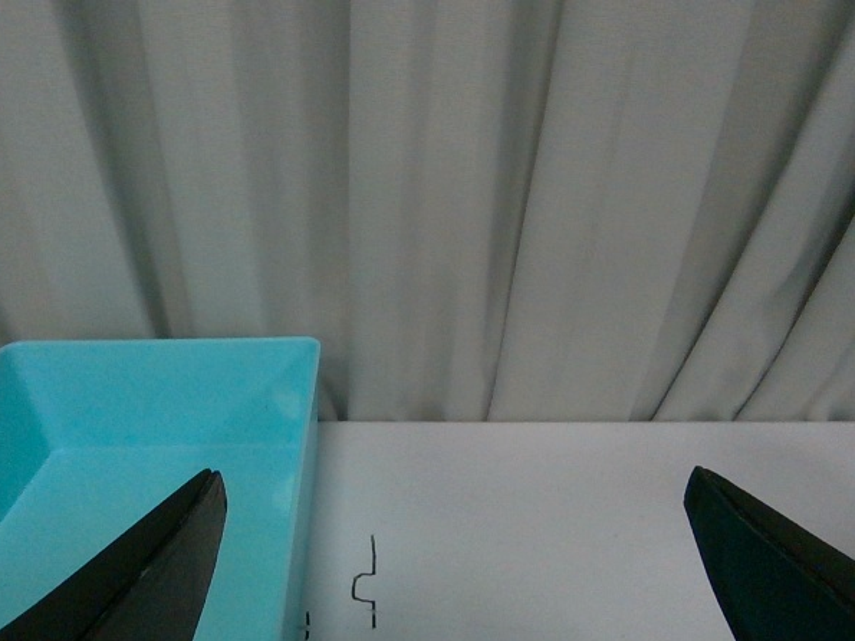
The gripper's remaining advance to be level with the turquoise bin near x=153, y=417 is 300 mm.
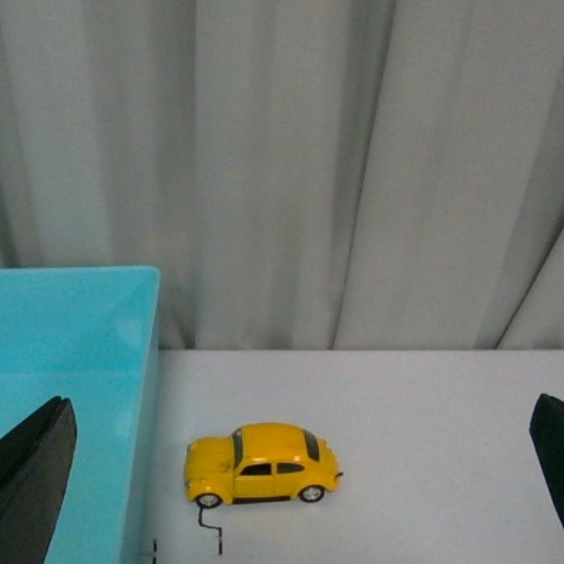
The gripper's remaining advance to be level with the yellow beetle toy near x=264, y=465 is 185 mm.
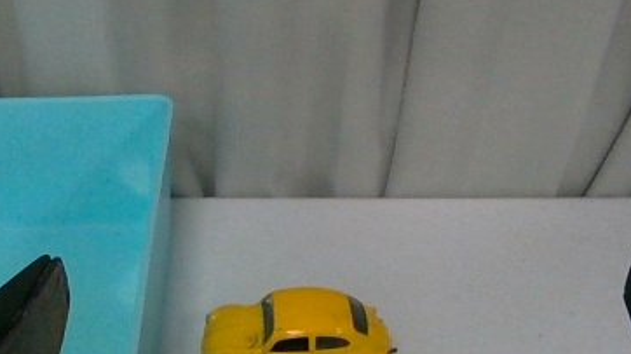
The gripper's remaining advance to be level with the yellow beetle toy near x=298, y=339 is 185 mm.
